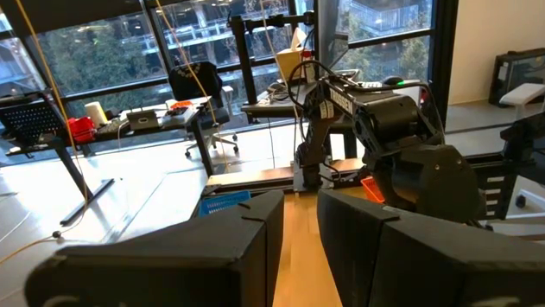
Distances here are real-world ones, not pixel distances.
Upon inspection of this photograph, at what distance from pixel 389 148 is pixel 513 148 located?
0.758m

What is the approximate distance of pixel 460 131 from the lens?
8.898 feet

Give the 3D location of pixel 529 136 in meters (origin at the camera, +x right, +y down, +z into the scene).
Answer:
(0.729, -0.049, 0.779)

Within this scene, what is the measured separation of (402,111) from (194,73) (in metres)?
2.684

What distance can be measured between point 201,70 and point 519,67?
323.0cm

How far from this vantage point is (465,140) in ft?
8.412

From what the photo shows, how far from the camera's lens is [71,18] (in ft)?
8.712

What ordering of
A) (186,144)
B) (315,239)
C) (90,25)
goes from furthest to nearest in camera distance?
(186,144) > (90,25) > (315,239)

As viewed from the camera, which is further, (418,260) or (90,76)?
(90,76)

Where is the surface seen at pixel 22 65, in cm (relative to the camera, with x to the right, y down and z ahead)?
(-260.4, -91.9, 292.2)

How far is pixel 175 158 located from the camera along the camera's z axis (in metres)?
3.381

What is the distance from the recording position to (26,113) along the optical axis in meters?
2.134

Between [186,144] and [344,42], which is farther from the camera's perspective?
[186,144]

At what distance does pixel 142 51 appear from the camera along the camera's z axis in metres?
2.994

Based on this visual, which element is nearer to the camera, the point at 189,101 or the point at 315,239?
the point at 315,239

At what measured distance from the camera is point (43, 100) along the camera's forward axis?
6.891 feet

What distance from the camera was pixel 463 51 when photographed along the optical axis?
2926 mm

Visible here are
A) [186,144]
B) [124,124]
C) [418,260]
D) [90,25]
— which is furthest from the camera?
[186,144]

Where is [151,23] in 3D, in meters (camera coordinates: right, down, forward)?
(-1.181, -1.266, 2.733)

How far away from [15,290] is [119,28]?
2437 millimetres

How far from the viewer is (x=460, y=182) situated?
0.266 m

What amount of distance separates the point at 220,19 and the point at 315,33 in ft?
7.514

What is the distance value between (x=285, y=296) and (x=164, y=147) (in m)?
3.534
